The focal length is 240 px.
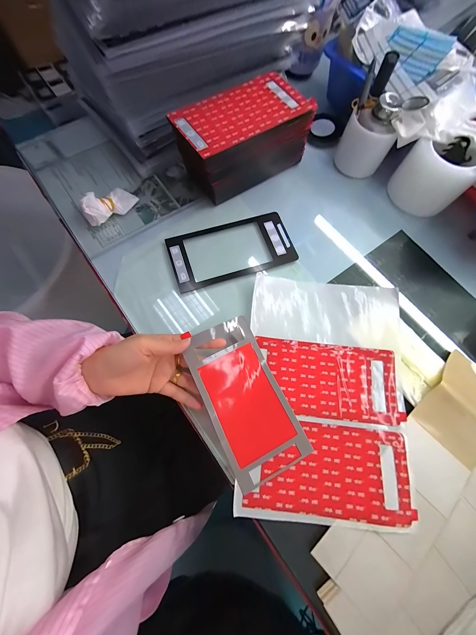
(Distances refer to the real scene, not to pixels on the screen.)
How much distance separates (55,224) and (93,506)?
2.471 ft

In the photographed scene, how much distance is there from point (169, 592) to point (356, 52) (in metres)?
1.116

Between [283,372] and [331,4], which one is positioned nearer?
[283,372]

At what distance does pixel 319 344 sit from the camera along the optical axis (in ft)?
1.138

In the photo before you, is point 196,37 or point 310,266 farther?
point 310,266

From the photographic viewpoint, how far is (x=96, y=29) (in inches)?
10.87

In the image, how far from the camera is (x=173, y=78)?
1.152 feet

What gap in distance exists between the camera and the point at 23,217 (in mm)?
714

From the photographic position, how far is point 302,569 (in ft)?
0.874

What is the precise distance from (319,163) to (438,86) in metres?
0.194

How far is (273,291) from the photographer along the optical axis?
0.367 m

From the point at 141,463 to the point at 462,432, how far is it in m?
0.521

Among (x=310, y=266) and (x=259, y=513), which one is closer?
(x=259, y=513)

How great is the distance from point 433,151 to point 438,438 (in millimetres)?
430

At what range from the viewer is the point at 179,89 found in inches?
14.85

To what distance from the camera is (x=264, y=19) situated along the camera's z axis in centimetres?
35.1

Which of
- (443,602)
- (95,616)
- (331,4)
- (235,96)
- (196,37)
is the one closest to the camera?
(95,616)

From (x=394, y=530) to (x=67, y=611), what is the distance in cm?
32.1

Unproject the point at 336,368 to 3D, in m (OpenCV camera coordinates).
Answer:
(0.139, 0.071, 0.337)

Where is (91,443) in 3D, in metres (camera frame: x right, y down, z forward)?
(-0.224, 0.193, 0.367)

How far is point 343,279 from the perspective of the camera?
0.389 m

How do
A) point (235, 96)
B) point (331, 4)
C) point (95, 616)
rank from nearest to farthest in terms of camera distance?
1. point (95, 616)
2. point (235, 96)
3. point (331, 4)

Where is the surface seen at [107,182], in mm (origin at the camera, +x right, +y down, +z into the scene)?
(-227, -236, 419)
